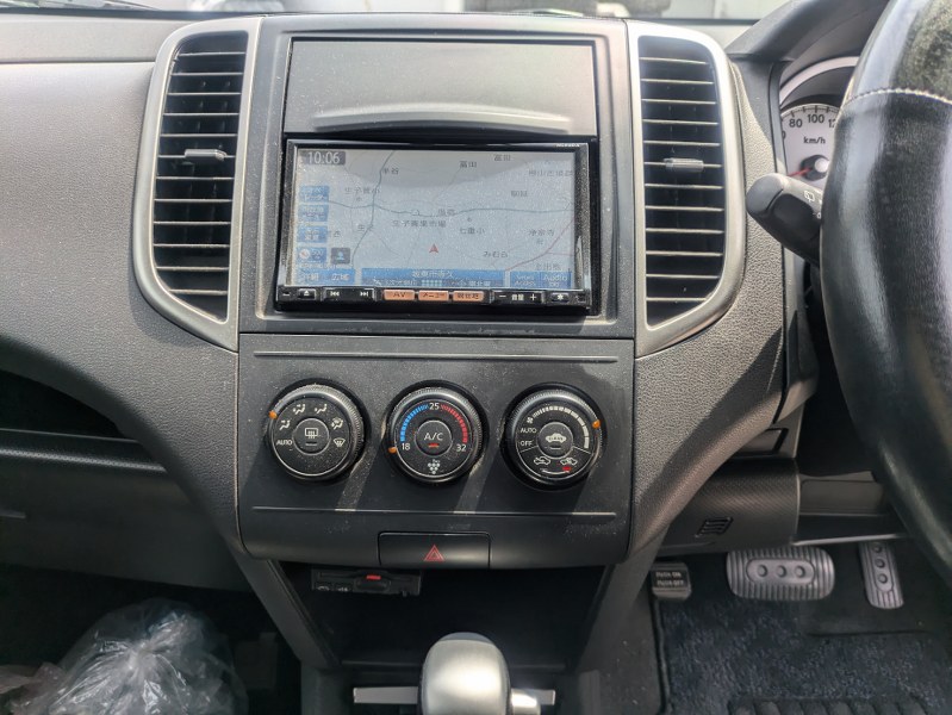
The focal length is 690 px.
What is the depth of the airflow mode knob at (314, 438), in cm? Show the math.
Opposite edges: (266, 432), (363, 432)
Real size ≈ 5.2 cm
Size in pixels = 363 − 266 = 97 px
Distance from the camera = focal length × real size / size in pixels = 690 × 5.2 / 97 = 37.0 cm
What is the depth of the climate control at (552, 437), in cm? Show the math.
Opposite edges: (552, 388), (552, 487)
Real size ≈ 5.3 cm
Size in pixels = 487 − 388 = 99 px
Distance from the camera = focal length × real size / size in pixels = 690 × 5.3 / 99 = 36.9 cm
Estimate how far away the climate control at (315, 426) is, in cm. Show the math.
Opposite edges: (266, 432), (364, 432)
Real size ≈ 5.3 cm
Size in pixels = 364 − 266 = 98 px
Distance from the camera = focal length × real size / size in pixels = 690 × 5.3 / 98 = 37.3 cm
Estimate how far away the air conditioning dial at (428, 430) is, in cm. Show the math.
Opposite edges: (434, 387), (434, 484)
Real size ≈ 5.2 cm
Size in pixels = 484 − 387 = 97 px
Distance from the camera = focal length × real size / size in pixels = 690 × 5.2 / 97 = 37.0 cm
